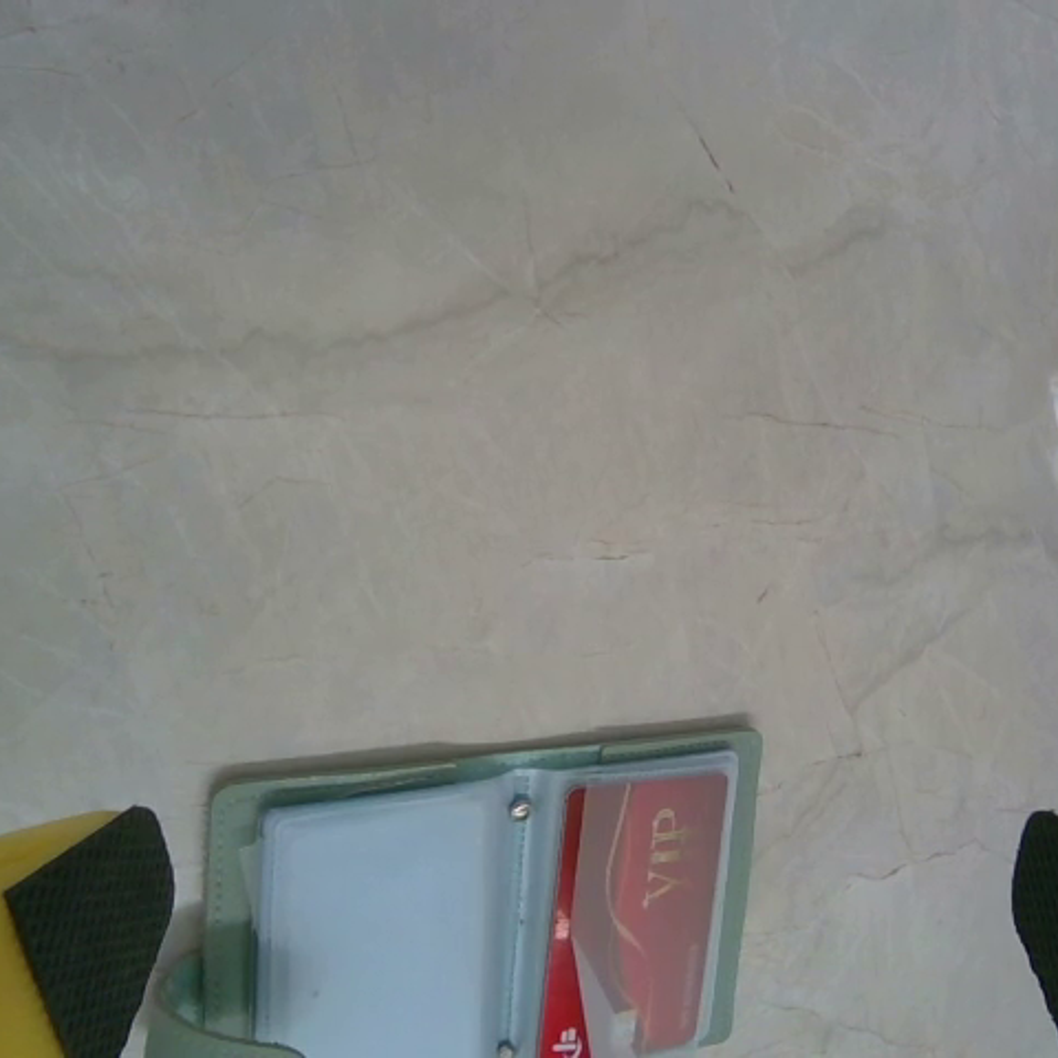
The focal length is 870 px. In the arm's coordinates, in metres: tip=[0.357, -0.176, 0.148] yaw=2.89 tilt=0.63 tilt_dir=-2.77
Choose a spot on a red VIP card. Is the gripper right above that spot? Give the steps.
Red VIP card: pixel (653, 893)
Where the gripper would land: (306, 635)
Gap right in the image ≈ 0.092 m
Gap up in the image ≈ -0.085 m
Image right, in the arm's axes = (cos(yaw), sin(yaw)) = (cos(2.89), sin(2.89)) = (-0.969, 0.249)
Image up, in the arm's axes = (-sin(yaw), cos(yaw)) = (-0.249, -0.969)
Move = gap right * image right + gap up * image up = 0.092 * (-0.969, 0.249) + (-0.085) * (-0.249, -0.969) = (-0.068, 0.105) m
New position = tip + move = (0.357, -0.176) + (-0.068, 0.105) = (0.289, -0.071) m
Length of the move = sqrt((-0.068)^2 + 0.105^2) = 0.125 m
Lined up (within 0.02 m)? 0.125 >= 0.02, so no
